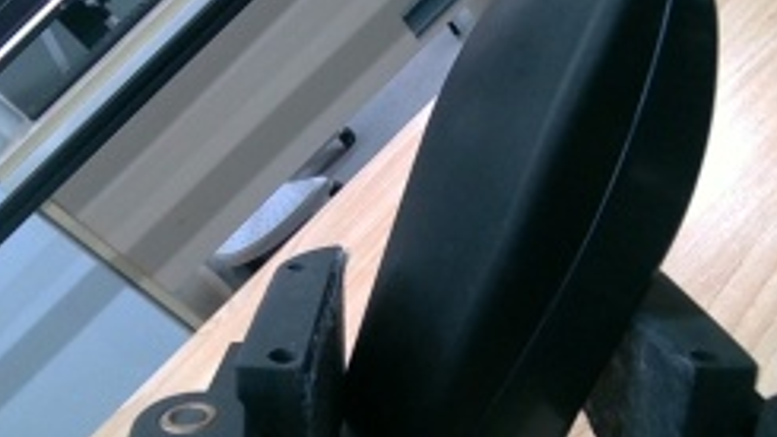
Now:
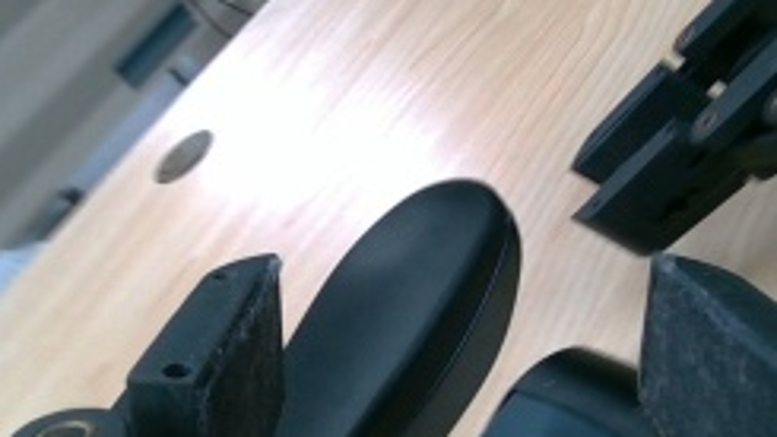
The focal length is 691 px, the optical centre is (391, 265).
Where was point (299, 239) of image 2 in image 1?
hidden
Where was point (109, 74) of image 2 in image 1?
[398, 21]
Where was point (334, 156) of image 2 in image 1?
hidden
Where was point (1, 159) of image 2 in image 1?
[297, 99]
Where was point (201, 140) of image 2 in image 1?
hidden
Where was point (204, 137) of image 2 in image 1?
hidden
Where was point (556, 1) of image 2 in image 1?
out of view
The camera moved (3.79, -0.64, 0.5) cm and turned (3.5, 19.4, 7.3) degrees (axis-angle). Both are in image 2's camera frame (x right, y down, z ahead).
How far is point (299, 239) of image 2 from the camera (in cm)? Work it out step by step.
In image 1: hidden, so can't triangulate
Depth by eye: about 34.1 cm
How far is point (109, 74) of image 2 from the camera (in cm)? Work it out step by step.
In image 1: (398, 21)
Lens distortion: small
Corrected for the turn = (398, 21) rotated by (-3.5, -19.4, -7.3) degrees = (128, 71)
Shift in x = 128 - 109 = 19 px
Pixels from centre = 128 - 391 = -263 px
Depth = (focal length * move right - pixels from centre * move ahead) / shift = (691 * 3.79 - (-263) * 0.5) / 19 = (2618.89 - (-131.5)) / 19 = 2750.39 / 19 = 144.8 cm
